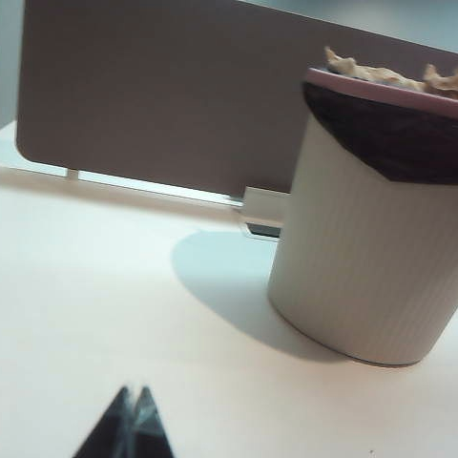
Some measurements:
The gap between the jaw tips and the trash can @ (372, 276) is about 37cm.
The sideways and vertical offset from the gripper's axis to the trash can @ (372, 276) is 19cm right and 16cm down.
